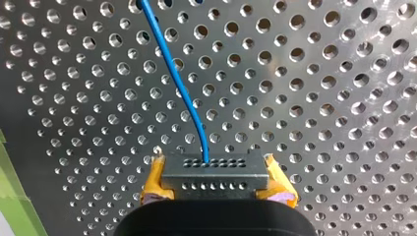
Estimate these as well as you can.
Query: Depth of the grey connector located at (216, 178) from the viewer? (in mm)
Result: The camera is 111 mm from the grey connector located at (216, 178).
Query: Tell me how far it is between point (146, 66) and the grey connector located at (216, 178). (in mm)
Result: Best guess: 128 mm.
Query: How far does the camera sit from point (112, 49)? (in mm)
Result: About 208 mm.
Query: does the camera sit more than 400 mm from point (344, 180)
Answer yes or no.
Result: No
